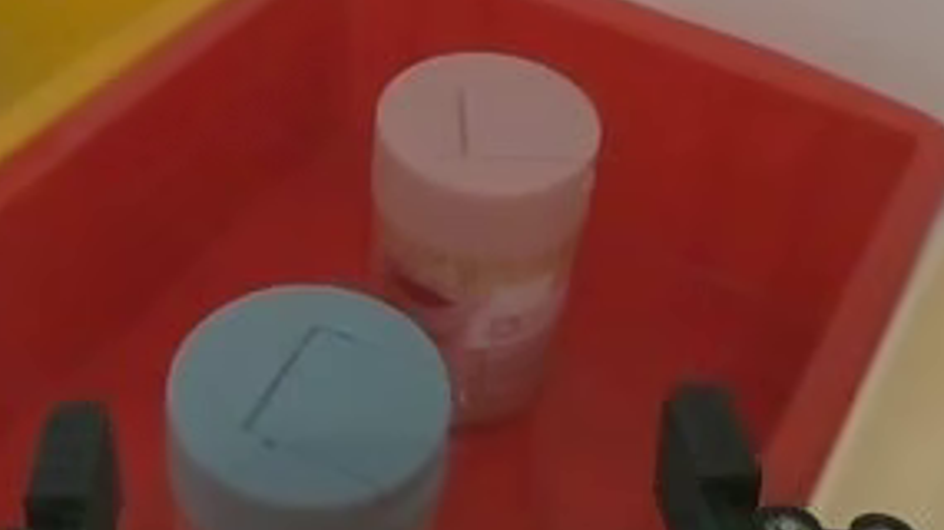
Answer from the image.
**Along whichever side is longest, how long is the white-lidded jar at x=485, y=220?
1. 85 mm
2. 50 mm
3. 30 mm**
1.

**Does the white-lidded jar at x=485, y=220 have a width larger than 70 mm?
1. Yes
2. No**
2.

**For this photo, is the white-lidded jar at x=485, y=220 or the blue-lidded jar at x=309, y=481 closer to the camera?
1. the white-lidded jar
2. the blue-lidded jar**
2.

